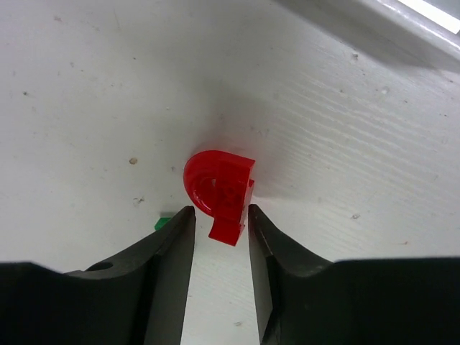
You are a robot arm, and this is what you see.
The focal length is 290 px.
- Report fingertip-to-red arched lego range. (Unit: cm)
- 1.9 centimetres.
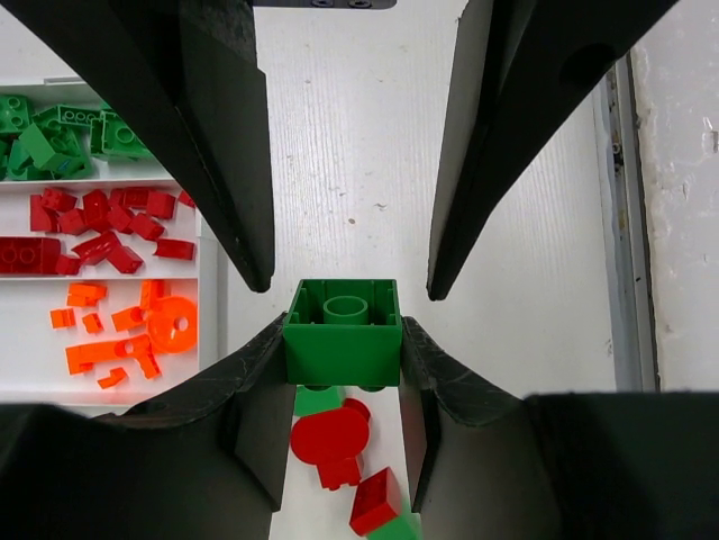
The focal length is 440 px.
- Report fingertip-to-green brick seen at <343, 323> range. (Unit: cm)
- 1.9 centimetres.
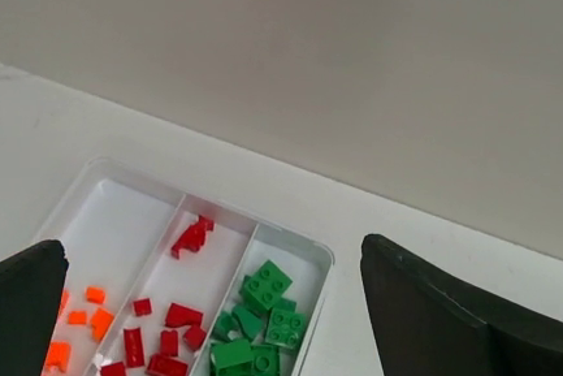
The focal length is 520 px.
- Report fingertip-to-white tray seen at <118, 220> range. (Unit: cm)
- 40.2 centimetres.
